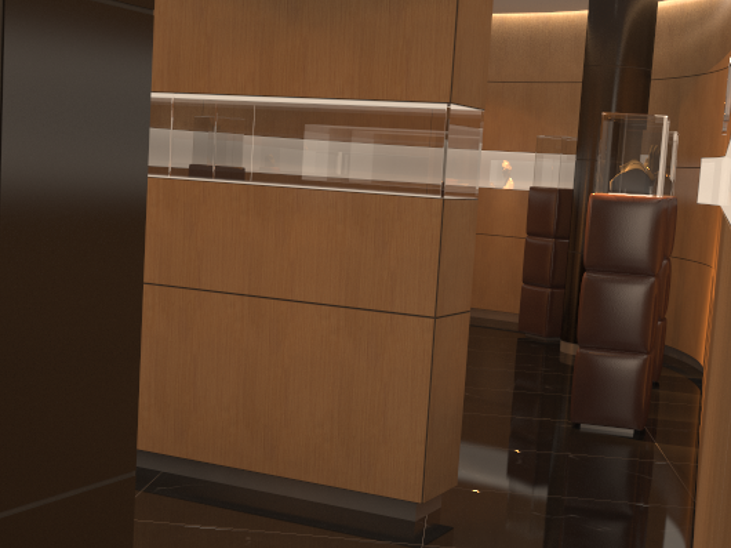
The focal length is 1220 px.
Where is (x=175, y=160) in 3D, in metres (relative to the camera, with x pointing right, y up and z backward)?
(-0.90, 0.54, -5.87)

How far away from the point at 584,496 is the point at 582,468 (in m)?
0.61

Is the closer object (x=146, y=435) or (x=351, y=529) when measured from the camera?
(x=351, y=529)

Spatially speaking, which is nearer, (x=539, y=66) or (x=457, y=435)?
(x=457, y=435)

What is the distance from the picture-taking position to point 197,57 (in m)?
5.78

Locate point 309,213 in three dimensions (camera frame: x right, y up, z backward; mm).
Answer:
(-252, 273, -5554)

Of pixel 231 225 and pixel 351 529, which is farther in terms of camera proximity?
pixel 231 225

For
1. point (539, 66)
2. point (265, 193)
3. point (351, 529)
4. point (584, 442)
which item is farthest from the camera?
point (539, 66)

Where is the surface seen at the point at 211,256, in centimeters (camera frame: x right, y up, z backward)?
(-73, 8, -580)

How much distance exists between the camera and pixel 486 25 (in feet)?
18.0

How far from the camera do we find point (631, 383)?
7.65 meters

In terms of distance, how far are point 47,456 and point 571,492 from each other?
439 cm

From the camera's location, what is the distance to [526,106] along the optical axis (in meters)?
13.3

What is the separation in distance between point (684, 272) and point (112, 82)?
31.4 ft

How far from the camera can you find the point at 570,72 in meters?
12.9

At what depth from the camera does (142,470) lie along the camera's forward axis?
19.9ft

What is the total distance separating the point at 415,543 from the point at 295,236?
1.48 m

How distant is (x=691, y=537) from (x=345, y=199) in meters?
2.18

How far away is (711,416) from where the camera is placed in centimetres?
373

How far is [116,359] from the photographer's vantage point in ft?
7.52

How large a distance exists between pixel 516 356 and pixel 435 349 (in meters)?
5.60

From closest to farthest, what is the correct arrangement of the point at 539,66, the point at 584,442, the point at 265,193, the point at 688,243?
the point at 265,193 → the point at 584,442 → the point at 688,243 → the point at 539,66

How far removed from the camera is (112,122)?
7.29 ft
